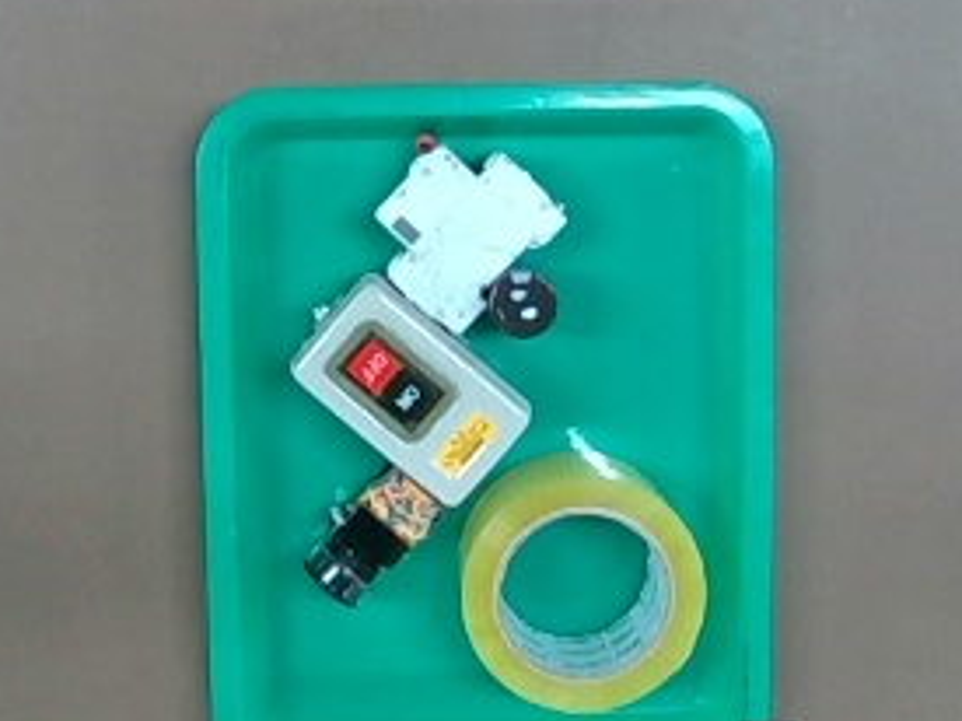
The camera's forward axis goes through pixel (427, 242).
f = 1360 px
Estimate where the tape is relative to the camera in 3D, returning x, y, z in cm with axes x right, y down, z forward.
(8.3, 19.5, 62.5)
